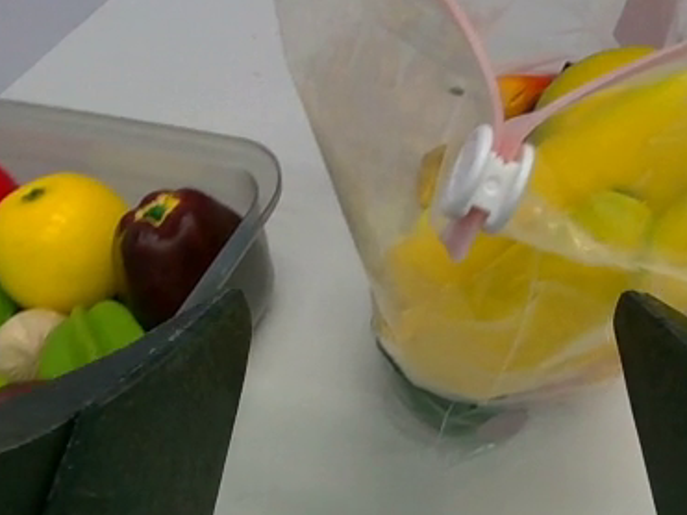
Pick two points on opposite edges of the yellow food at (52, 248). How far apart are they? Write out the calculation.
True size ≈ 7.6 cm
Endpoints: (45, 307), (62, 173)
Apparent size = √((62 - 45)² + (307 - 173)²) = 135 px
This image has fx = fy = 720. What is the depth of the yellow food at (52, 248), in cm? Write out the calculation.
Depth = focal length · true size / apparent size = 720 · 7.6 / 135 = 40.5 cm
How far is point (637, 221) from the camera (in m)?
0.198
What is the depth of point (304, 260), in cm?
44.2
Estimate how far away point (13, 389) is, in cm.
28.7
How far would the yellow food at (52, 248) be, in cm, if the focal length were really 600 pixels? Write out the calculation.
Depth = focal length · true size / apparent size = 600 · 7.6 / 135 = 33.8 cm
